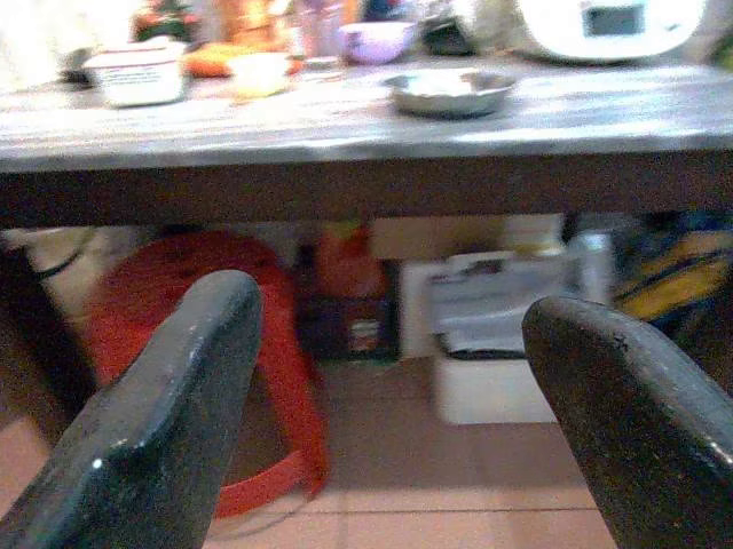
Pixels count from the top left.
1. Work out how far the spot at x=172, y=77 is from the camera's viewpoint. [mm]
about 616 millimeters
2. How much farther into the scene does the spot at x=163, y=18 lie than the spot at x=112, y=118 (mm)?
about 244 millimeters
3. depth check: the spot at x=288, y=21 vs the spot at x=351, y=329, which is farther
the spot at x=351, y=329
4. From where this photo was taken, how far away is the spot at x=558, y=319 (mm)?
about 93 millimeters
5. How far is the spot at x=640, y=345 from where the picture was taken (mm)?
about 72 millimeters
